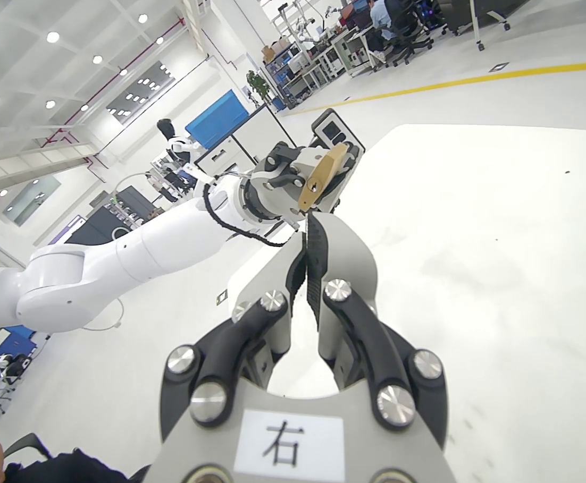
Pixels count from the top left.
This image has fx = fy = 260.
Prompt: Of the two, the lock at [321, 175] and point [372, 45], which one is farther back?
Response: Point [372, 45]

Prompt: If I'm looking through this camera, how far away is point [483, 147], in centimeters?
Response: ~37.0 centimeters

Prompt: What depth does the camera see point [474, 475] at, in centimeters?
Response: ~17.0 centimeters

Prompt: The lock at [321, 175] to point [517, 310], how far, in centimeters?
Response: ~21.3 centimeters

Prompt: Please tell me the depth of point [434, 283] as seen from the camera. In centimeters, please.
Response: ~29.0 centimeters

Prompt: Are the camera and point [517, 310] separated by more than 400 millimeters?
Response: No

